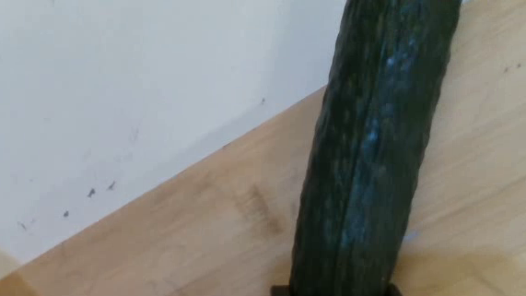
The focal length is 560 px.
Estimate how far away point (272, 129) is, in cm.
23.4
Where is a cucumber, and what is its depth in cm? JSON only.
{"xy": [391, 54], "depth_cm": 15.5}
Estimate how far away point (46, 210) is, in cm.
26.9
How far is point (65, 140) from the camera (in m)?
0.266
